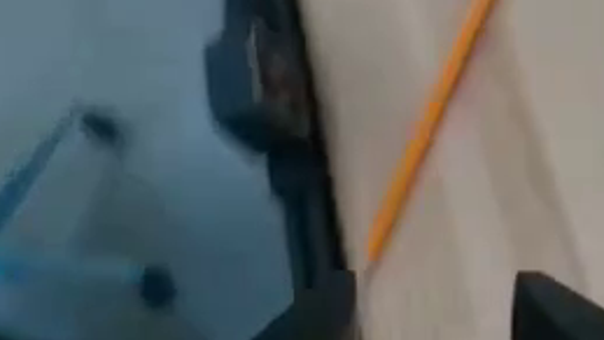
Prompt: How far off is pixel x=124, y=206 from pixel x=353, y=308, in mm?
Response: 1421 millimeters.

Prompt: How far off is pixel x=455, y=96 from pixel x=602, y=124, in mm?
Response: 68 millimeters.

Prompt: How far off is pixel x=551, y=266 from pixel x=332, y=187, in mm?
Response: 109 millimeters.

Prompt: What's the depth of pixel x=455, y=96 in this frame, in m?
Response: 0.346 meters.

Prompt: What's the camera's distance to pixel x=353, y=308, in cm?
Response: 9.5 centimeters.

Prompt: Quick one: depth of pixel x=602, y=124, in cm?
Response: 31.0 centimeters.

